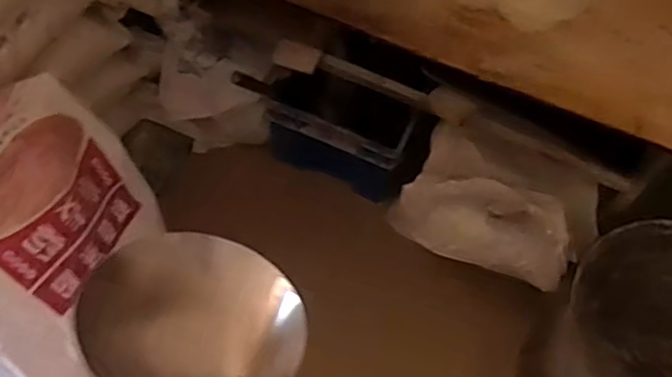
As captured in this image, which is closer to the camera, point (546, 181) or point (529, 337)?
point (546, 181)

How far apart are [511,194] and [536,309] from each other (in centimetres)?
37.0

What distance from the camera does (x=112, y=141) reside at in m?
1.176

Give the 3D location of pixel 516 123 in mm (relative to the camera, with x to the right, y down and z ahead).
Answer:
(370, -134, 1312)

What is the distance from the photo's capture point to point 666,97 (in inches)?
42.02

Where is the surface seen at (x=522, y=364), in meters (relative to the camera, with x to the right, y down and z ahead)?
(0.431, 0.408, 1.479)

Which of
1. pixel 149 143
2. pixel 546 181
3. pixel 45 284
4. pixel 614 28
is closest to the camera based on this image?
pixel 45 284

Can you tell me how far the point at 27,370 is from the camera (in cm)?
99.1

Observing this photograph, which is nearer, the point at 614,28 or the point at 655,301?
the point at 614,28

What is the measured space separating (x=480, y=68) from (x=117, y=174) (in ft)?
2.185

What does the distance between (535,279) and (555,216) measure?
0.690 feet

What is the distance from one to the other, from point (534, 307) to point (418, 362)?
1.045ft

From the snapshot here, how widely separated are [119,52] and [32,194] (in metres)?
0.528

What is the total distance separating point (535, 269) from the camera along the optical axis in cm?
136.7

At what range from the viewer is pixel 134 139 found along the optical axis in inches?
67.77

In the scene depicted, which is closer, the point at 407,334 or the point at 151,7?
the point at 151,7

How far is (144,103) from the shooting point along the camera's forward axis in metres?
1.629

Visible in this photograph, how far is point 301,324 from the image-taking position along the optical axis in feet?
2.255

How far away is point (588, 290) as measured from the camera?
1.191m

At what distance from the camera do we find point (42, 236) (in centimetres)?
101.5

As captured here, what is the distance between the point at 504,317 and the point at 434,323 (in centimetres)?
17.5

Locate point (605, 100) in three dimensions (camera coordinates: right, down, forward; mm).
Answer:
(457, -150, 1083)

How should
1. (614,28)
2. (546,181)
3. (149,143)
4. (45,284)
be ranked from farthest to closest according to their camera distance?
(149,143) > (546,181) > (614,28) > (45,284)
